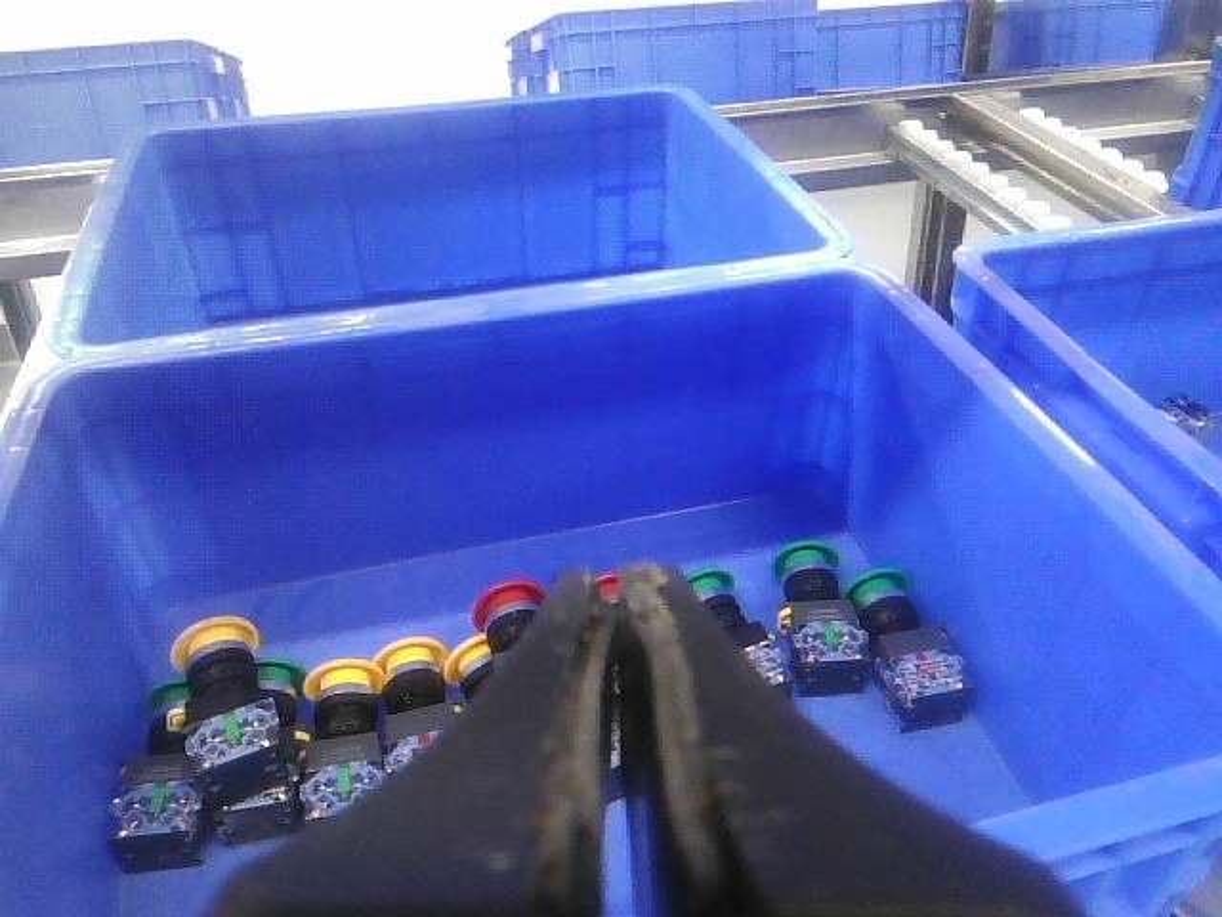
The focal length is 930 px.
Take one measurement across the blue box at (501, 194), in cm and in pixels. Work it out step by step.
Real span ≈ 42.8 cm
Opposite edges: (77, 252), (765, 159)
Apparent span = √((765 - 77)² + (252 - 159)²) = 694 px
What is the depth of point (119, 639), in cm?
44.9
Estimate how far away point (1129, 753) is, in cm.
36.3
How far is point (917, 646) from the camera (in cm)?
46.4
